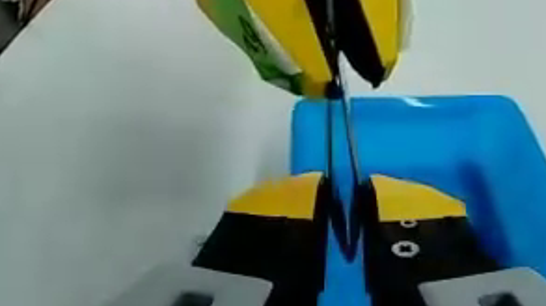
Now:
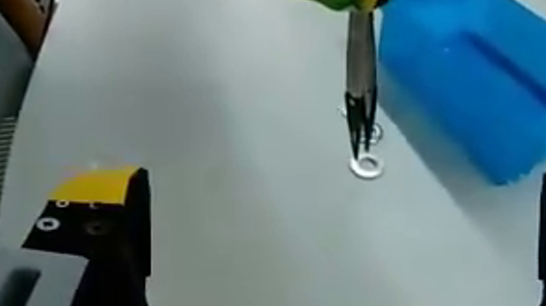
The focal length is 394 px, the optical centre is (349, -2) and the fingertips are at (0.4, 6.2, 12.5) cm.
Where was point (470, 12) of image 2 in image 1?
[477, 135]
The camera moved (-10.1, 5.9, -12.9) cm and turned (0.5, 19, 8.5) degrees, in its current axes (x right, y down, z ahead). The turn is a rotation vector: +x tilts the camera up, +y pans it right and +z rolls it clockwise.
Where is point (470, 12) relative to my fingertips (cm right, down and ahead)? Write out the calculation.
Same point in image 1: (477, 135)
Lens distortion: large, but it mostly cancels out here
Without the rotation = (477, 135) rotated by (-0.5, -19, -8.5) degrees = (361, 121)
Parallax in x = 361 - 470 = -109 px
Pixels from centre = 361 - 349 = 12 px
Depth = (focal length * move right - pixels from centre * move ahead) / parallax = (394 * (-10.1) - 12 * (-12.9)) / (-109) = (-3979.4 - (-154.8)) / (-109) = -3824.6 / (-109) = 35.1 cm
Right of the camera ≈ 11.2 cm
Down from the camera ≈ 1.3 cm
Offset = (right, down, depth) - fingertips = (11.2, 1.3, 35.1) - (0.4, 6.2, 12.5) = (10.8, -4.9, 22.6) cm
Between the fingers? no
